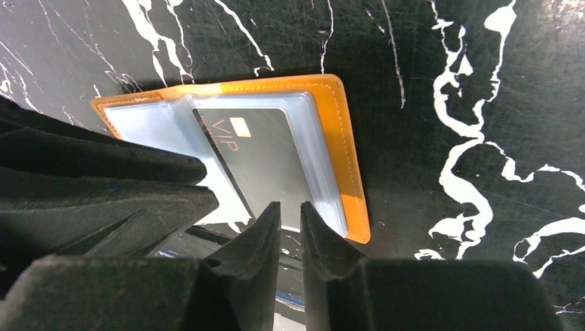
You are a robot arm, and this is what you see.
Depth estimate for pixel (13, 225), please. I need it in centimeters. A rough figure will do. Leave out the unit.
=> 10
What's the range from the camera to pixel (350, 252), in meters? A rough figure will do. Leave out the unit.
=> 0.08
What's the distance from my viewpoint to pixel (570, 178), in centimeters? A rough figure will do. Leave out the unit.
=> 11
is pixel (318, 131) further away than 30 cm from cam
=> no
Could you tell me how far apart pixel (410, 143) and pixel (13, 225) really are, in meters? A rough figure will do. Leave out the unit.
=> 0.14
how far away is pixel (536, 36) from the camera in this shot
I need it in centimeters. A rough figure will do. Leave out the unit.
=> 8
